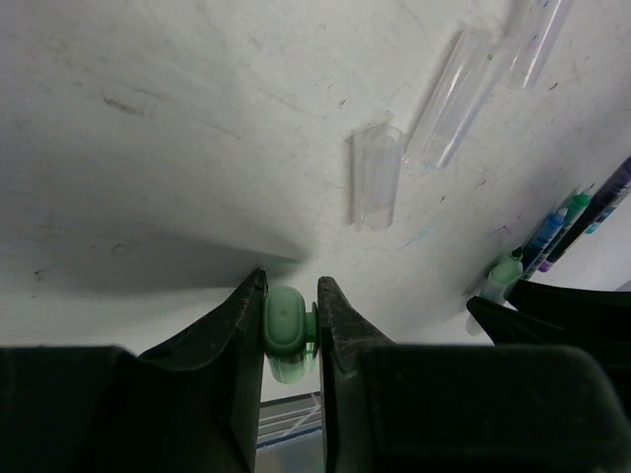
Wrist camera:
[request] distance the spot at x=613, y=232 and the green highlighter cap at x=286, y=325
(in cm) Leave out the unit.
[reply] 35.0
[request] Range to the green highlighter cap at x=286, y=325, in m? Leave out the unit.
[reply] 0.121
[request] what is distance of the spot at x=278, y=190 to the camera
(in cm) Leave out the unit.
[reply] 11.8
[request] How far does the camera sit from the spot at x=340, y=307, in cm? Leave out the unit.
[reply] 10.6
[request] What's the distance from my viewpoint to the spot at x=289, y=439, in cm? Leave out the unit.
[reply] 41.5
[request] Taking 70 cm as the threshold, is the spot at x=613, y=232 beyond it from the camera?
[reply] no
